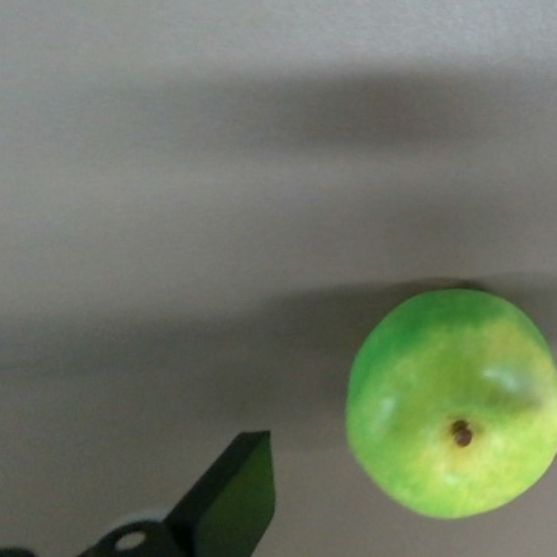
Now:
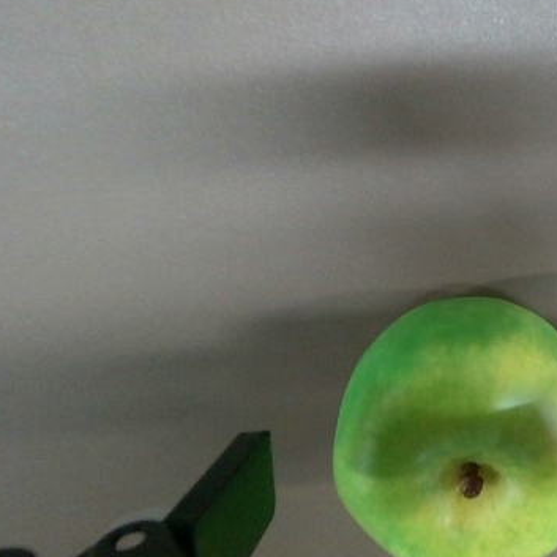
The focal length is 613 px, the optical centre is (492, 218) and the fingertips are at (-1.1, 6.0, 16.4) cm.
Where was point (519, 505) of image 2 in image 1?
[500, 453]
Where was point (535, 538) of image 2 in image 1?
[512, 479]
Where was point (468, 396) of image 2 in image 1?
[464, 364]
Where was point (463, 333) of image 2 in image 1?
[458, 316]
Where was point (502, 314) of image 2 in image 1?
[488, 302]
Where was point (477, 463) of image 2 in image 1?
[467, 420]
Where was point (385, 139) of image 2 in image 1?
[373, 139]
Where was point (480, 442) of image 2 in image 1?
[472, 401]
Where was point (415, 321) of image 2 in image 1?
[417, 305]
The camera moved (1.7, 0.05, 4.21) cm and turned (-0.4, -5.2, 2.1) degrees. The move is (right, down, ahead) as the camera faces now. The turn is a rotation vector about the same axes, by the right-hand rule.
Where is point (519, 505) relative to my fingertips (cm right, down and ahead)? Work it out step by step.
Match in image 1: (500, 453)
Lens distortion: small
Corrected for the turn = (500, 453) rotated by (0.4, 5.2, -2.1) degrees = (564, 448)
Shift in y = 448 - 505 = -57 px
Pixels from centre = 448 - 218 = 230 px
Depth = (focal length * move down - pixels from centre * move ahead) / shift = (613 * 0.05 - 230 * 4.21) / (-57) = (30.65 - 968.3) / (-57) = -937.65 / (-57) = 16.4 cm
Right of the camera = (x - centre x) * depth / focal length = (519 - 492) * 16.4 / 613 = 0.7 cm
Down from the camera = (y - centre y) * depth / focal length = (505 - 218) * 16.4 / 613 = 7.7 cm
From the fingertips = (right, down, depth) - fingertips = (0.7, 7.7, 16.4) - (-1.1, 6.0, 16.4) = (1.8, 1.7, 0.0) cm
If I closed now, would that point be between the fingertips? maybe
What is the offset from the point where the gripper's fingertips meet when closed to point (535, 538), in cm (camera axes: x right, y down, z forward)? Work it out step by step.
Match in image 1: (512, 479)
Lens distortion: small
Corrected for the turn = (512, 479) rotated by (0.4, 5.2, -2.1) degrees = (577, 474)
Shift in y = 474 - 538 = -64 px
Pixels from centre = 474 - 218 = 256 px
Depth = (focal length * move down - pixels from centre * move ahead) / shift = (613 * 0.05 - 256 * 4.21) / (-64) = (30.65 - 1077.76) / (-64) = -1047.11 / (-64) = 16.4 cm
Right of the camera = (x - centre x) * depth / focal length = (535 - 492) * 16.4 / 613 = 1.2 cm
Down from the camera = (y - centre y) * depth / focal length = (538 - 218) * 16.4 / 613 = 8.6 cm
From the fingertips = (right, down, depth) - fingertips = (1.2, 8.6, 16.4) - (-1.1, 6.0, 16.4) = (2.3, 2.6, 0.0) cm
If I closed now, would that point be between the fingertips? no
